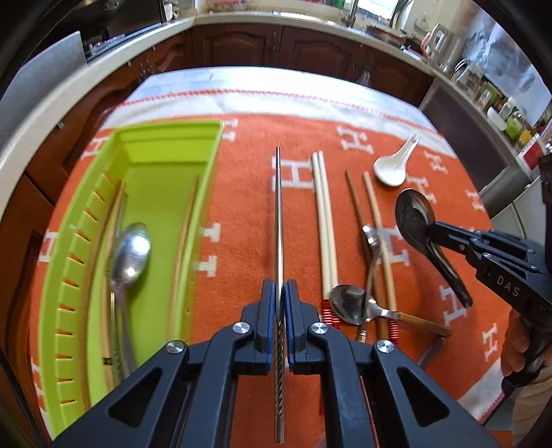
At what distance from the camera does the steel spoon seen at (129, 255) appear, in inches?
5.1 in
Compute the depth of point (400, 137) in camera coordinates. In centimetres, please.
27.8 cm
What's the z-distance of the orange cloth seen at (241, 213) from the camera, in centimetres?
17.5 cm
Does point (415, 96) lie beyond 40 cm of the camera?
yes
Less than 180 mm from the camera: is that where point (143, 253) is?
yes
